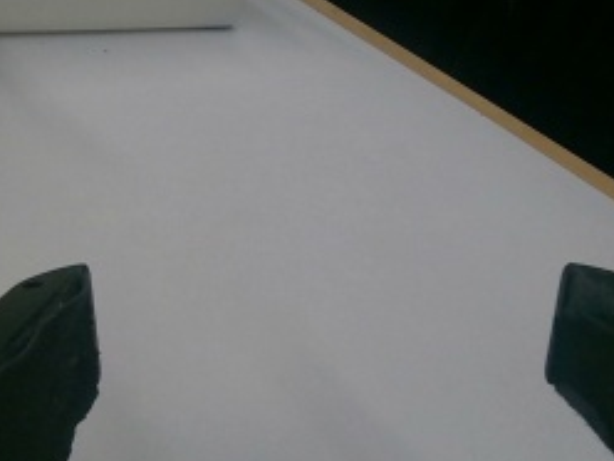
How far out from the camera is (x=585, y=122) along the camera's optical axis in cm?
189.8

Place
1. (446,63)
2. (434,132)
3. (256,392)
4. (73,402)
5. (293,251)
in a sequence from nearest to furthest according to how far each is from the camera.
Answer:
1. (73,402)
2. (256,392)
3. (293,251)
4. (434,132)
5. (446,63)

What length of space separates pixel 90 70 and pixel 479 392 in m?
0.283

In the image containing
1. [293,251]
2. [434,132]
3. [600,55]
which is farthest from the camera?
[600,55]

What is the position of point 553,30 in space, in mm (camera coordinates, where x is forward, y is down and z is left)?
(1640, -579, -715)

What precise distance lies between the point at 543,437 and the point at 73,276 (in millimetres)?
204

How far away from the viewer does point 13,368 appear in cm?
6.3

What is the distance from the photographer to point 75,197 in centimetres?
23.8

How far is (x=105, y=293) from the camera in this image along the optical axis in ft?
0.666

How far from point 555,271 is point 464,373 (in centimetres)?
12.0

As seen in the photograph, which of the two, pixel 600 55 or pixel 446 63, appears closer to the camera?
pixel 446 63

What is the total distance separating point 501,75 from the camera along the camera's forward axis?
5.528 ft

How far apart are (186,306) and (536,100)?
1918 millimetres

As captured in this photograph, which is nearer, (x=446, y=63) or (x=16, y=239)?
(x=16, y=239)

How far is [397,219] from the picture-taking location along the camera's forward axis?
1.008 ft

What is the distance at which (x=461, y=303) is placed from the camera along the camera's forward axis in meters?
0.268

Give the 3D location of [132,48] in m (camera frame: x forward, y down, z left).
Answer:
(0.365, -0.124, 0.120)

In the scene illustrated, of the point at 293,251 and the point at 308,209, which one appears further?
the point at 308,209

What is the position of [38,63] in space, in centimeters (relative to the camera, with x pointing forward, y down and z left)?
(31.5, -10.0, 16.1)

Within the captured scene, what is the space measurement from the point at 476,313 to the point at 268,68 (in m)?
0.244

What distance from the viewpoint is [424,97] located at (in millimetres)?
457

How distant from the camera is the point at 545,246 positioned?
33.5 cm

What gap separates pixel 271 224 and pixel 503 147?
0.798ft
